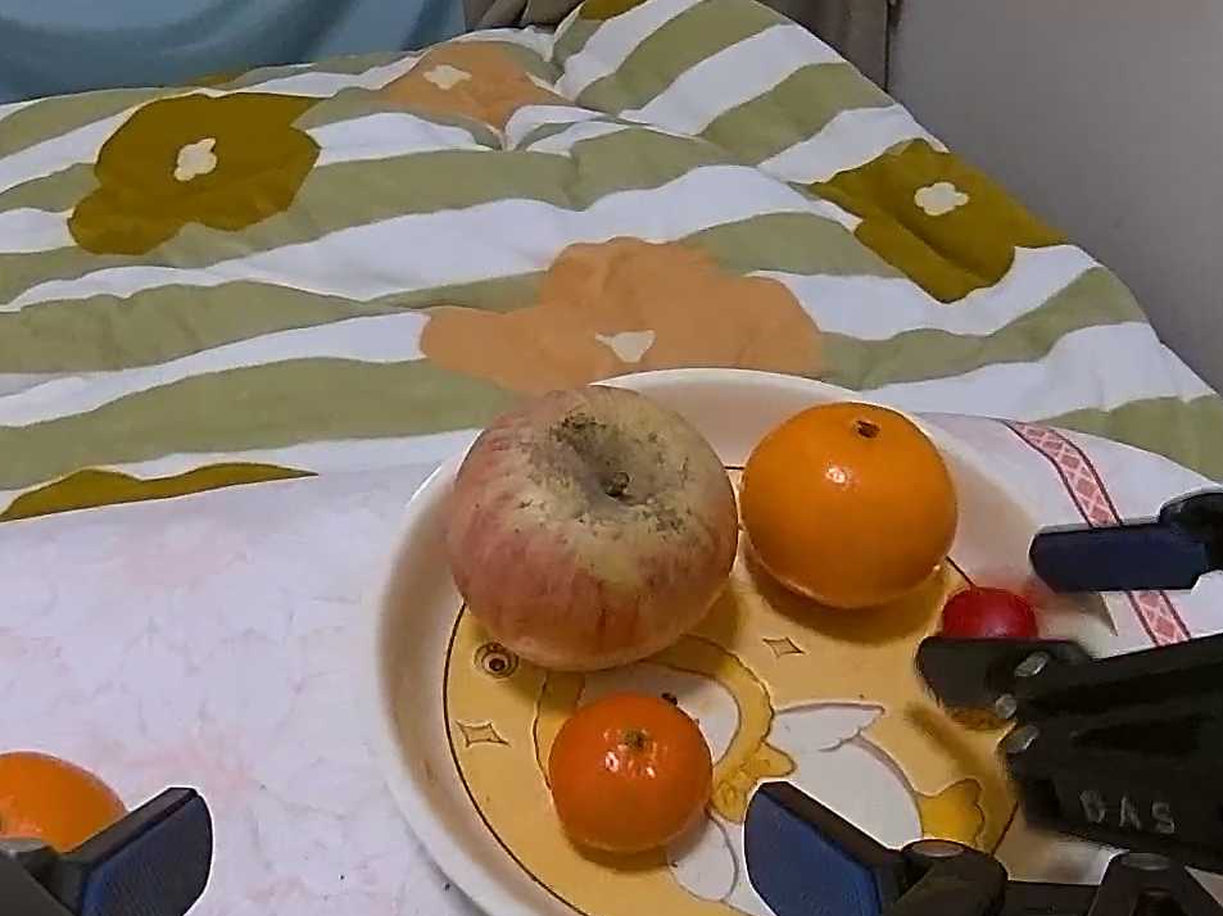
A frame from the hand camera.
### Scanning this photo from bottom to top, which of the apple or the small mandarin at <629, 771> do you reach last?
the apple

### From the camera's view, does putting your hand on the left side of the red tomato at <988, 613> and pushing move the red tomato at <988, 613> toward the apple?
no

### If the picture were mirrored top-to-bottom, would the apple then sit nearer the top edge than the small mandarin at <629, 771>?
no

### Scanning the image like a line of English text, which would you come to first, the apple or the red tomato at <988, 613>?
the apple

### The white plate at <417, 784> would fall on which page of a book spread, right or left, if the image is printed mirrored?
right

